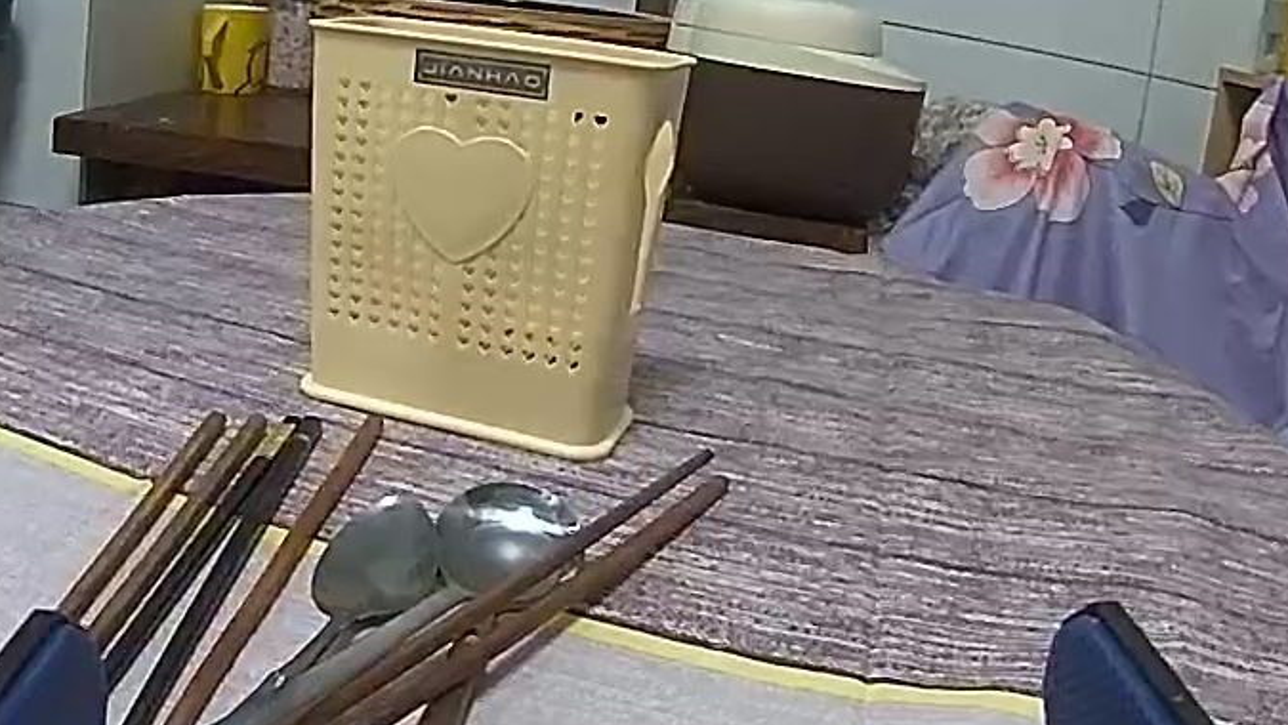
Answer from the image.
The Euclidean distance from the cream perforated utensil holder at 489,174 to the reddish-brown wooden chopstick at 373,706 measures 219 mm.
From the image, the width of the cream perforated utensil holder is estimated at 137 mm.
